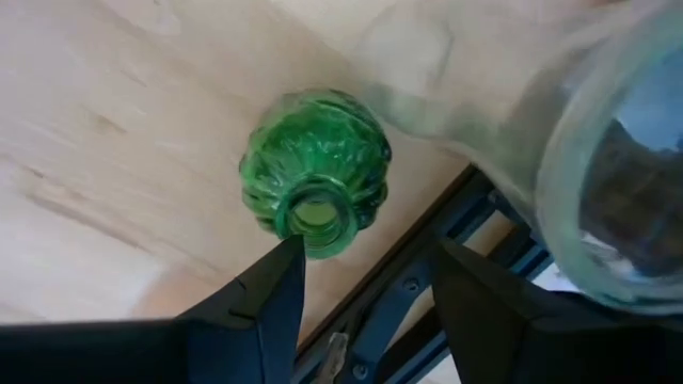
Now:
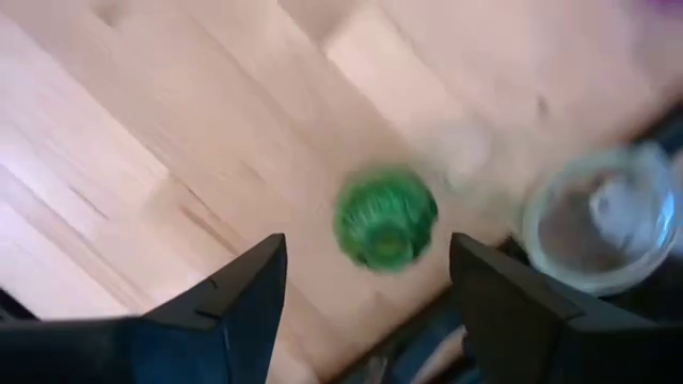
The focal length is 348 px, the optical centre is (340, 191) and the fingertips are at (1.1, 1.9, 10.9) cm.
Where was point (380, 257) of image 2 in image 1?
[306, 228]
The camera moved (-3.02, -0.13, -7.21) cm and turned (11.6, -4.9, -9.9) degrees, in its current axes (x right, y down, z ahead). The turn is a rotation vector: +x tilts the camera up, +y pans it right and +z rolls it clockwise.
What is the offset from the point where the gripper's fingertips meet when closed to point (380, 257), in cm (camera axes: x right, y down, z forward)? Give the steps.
Match in image 1: (306, 228)
Lens distortion: small
Without the rotation = (306, 228) rotated by (-11.6, 4.9, 9.9) degrees = (323, 297)
Disparity in x = 323 − 380 = -57 px
Pixels from centre = 323 − 340 = -17 px
Depth = (focal length × move right − pixels from centre × move ahead) ÷ disparity = (348 × (-3.02) − (-17) × (-7.21)) ÷ (-57) = (-1050.96 − 122.57) ÷ (-57) = -1173.53 ÷ (-57) = 20.6 cm
Right of the camera = (x − centre x) × depth ÷ focal length = (380 − 340) × 20.6 ÷ 348 = 2.4 cm
Down from the camera = (y − centre y) × depth ÷ focal length = (257 − 191) × 20.6 ÷ 348 = 3.9 cm
From the fingertips = (right, down, depth) − fingertips = (2.4, 3.9, 20.6) − (1.1, 1.9, 10.9) = (1.3, 2.0, 9.7) cm
Would the fingertips close on that exact spot? no
